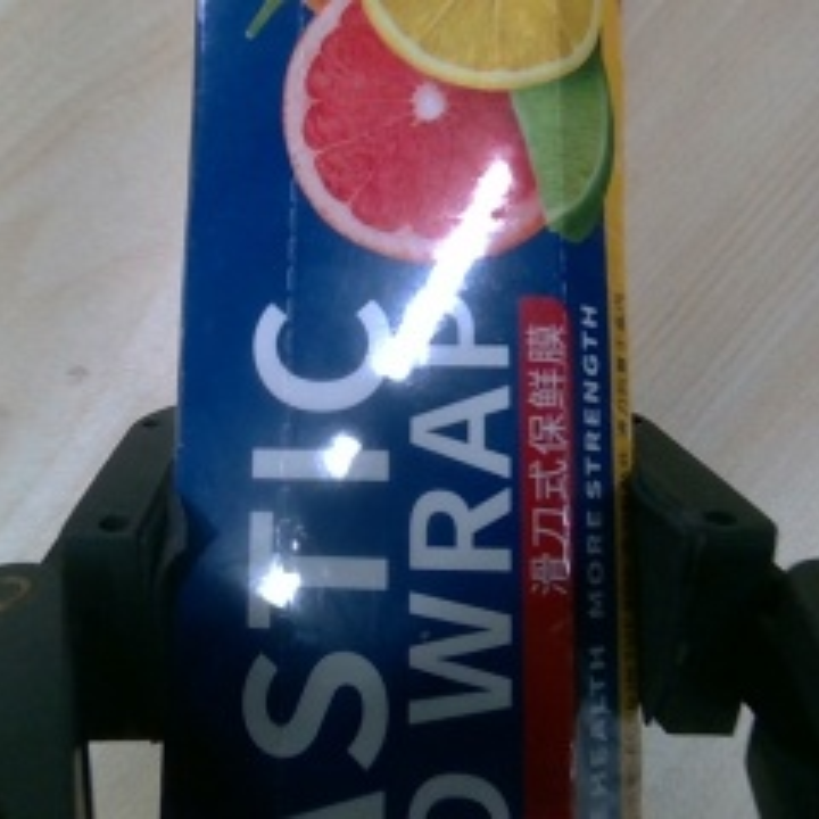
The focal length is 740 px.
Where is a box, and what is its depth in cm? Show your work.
Pixel: (407, 684)
Edge pixels: (182, 409), (626, 409)
Apparent size = 626 - 182 = 444 px
Physical size ≈ 4.2 cm
Distance = focal length × physical size / apparent size = 740 × 4.2 / 444 = 7.0 cm
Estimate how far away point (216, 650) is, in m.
0.068
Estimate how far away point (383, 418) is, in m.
0.067
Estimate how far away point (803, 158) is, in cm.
14.1
